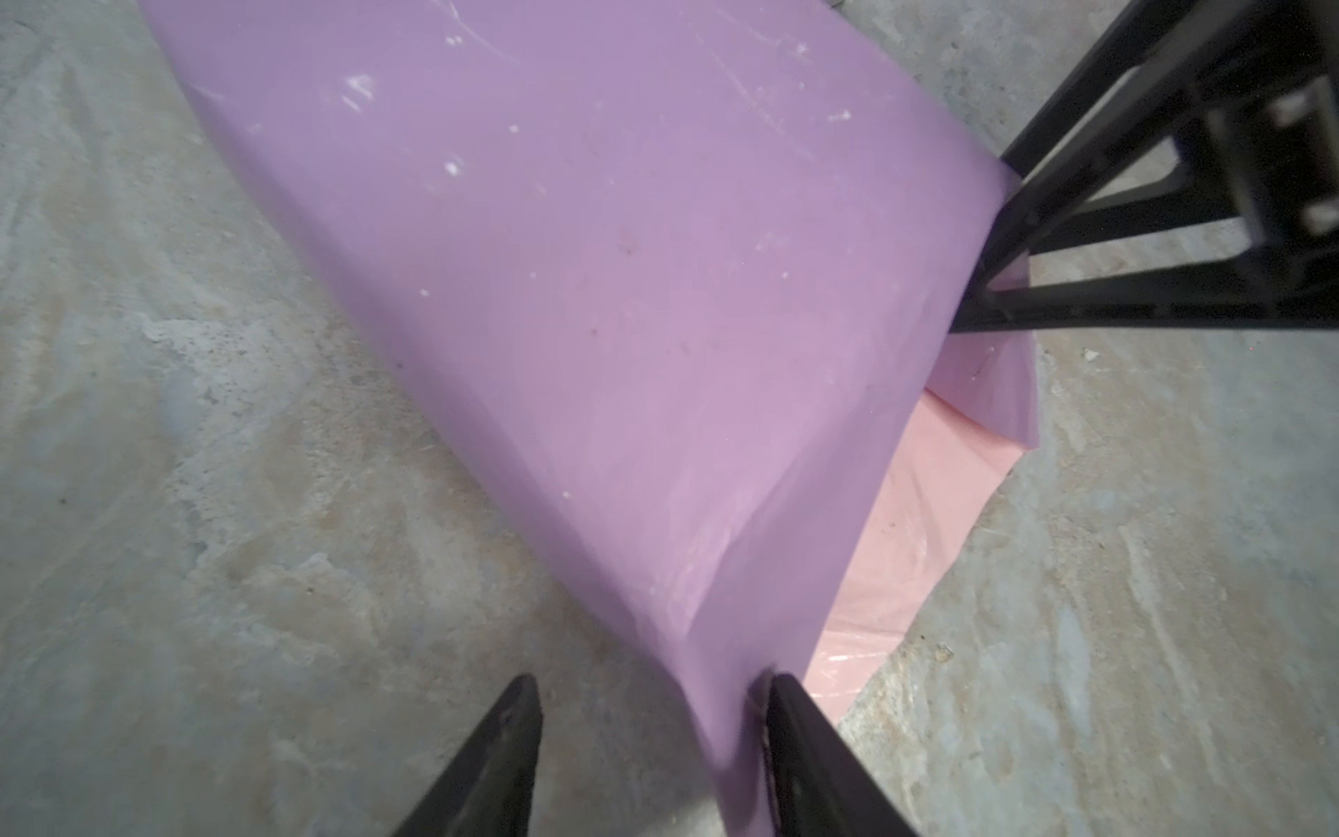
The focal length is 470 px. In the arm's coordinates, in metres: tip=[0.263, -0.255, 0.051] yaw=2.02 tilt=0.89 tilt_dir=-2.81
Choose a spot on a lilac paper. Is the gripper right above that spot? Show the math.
Lilac paper: at (639, 222)
Where the gripper would land: (633, 686)
Offset right in the image ≈ -0.008 m
Offset up in the image ≈ 0.083 m
Image right, in the arm's axes = (cos(yaw), sin(yaw)) = (cos(2.02), sin(2.02)) = (-0.434, 0.901)
Image up, in the arm's axes = (-sin(yaw), cos(yaw)) = (-0.901, -0.434)
Move = offset right * image right + offset up * image up = -0.008 * (-0.434, 0.901) + 0.083 * (-0.901, -0.434) = (-0.071, -0.043) m
Goal = tip + move = (0.263, -0.255) + (-0.071, -0.043) = (0.192, -0.298) m
Length of the move = sqrt((-0.071)^2 + (-0.043)^2) = 0.083 m
Lined up (within 0.02 m)? 0.083 >= 0.02, so no
